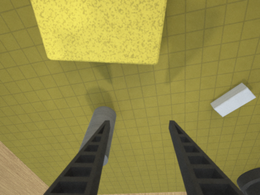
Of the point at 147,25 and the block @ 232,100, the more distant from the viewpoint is the block @ 232,100.
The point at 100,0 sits 0.12m from the camera.
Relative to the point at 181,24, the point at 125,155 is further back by 0.13m.
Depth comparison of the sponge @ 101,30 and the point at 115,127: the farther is the point at 115,127.
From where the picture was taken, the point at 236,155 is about 0.26m away.
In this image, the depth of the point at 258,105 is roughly 0.20m.
